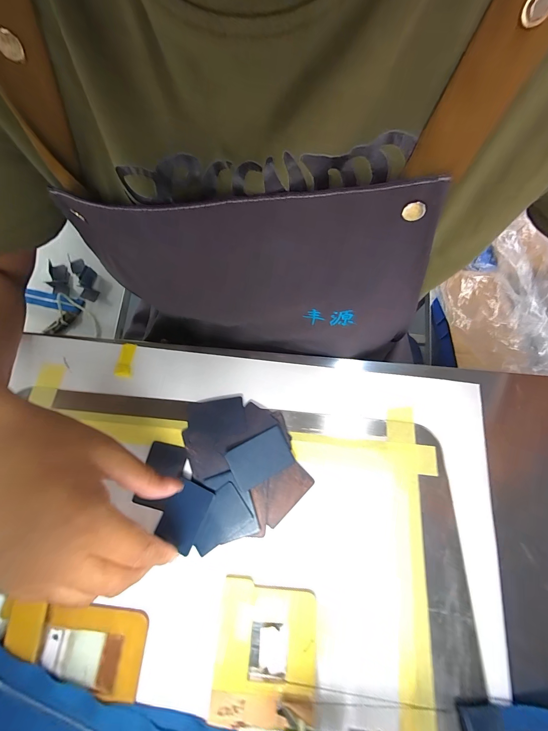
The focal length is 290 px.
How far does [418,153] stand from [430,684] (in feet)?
1.109

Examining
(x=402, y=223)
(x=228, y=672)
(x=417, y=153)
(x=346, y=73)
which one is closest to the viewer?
(x=346, y=73)

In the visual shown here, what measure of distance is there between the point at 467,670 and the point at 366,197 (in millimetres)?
320

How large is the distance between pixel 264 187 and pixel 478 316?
1.327 feet

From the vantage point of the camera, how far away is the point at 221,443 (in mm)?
249

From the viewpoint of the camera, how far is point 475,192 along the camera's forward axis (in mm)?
168

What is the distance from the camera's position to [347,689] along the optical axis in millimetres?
201

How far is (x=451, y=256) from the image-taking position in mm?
194

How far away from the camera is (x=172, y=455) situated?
253 mm

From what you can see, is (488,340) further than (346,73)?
Yes

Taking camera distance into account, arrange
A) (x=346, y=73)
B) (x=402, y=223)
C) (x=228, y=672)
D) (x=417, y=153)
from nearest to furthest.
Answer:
(x=346, y=73) < (x=417, y=153) < (x=402, y=223) < (x=228, y=672)

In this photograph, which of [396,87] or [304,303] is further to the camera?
[304,303]

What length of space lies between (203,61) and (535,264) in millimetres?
581

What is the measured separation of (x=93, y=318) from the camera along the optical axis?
59.8cm

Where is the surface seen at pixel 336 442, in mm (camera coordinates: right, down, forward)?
(55, 68, 256)

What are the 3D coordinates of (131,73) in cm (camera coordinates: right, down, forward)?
(-6.7, -13.8, 13.6)

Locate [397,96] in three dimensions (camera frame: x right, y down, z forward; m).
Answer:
(0.058, -0.126, 0.135)

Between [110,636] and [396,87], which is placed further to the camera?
[110,636]

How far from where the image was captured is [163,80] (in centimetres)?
13.7

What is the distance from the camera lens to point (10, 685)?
20.1 centimetres

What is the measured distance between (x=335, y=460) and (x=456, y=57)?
0.252 meters

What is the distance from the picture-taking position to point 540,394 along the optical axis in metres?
0.318

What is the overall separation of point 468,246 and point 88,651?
0.394m
